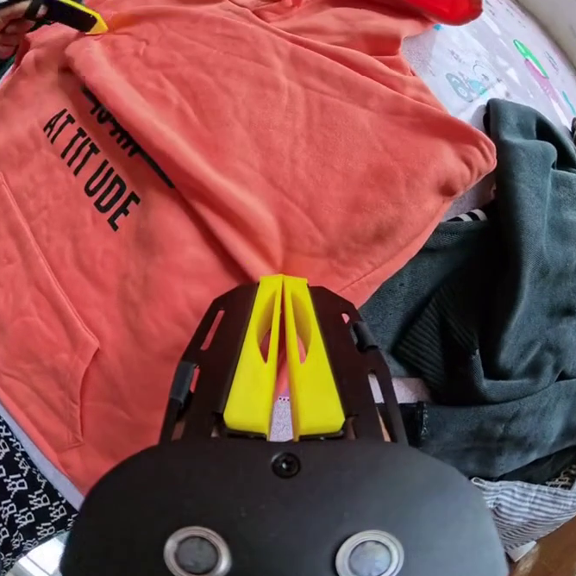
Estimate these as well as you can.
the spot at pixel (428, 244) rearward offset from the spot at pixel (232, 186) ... 3.8 centimetres
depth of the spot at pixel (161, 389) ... 20.4 centimetres
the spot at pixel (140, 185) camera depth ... 19.6 centimetres
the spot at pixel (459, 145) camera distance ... 17.9 centimetres
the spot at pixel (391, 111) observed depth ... 18.8 centimetres
